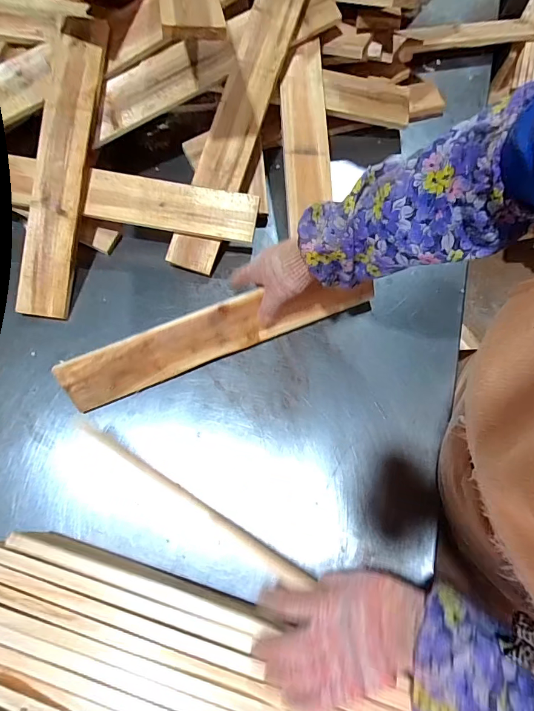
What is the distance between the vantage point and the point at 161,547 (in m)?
0.48

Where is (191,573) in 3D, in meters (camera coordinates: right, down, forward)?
(-0.095, 0.276, 0.467)

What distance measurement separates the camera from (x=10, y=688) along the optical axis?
1.183 ft

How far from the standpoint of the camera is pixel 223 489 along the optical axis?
0.52 m

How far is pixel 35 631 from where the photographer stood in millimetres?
377

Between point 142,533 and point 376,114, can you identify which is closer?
point 142,533

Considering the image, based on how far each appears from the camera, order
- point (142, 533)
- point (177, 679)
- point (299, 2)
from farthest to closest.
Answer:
point (299, 2) → point (142, 533) → point (177, 679)

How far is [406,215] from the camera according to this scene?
37.4cm

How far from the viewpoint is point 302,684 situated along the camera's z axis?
1.101 feet

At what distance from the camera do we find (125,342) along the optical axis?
515 mm

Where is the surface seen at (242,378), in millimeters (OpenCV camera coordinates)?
(-38, 35, 568)

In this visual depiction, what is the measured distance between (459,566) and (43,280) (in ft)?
2.37

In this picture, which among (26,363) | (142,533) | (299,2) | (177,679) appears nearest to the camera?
(177,679)

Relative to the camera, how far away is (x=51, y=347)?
1.917ft

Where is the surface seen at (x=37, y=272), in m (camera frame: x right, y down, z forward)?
(-0.364, -0.131, 0.586)

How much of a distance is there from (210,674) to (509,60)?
119.6cm

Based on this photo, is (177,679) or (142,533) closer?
(177,679)

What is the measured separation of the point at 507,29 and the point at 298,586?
111.6 centimetres

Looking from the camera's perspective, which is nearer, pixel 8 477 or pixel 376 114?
pixel 8 477

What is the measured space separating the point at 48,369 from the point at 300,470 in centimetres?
40.9

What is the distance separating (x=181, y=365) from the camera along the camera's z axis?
1.811 ft

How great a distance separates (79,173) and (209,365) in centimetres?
37.0

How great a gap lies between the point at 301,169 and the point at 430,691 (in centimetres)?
67.2
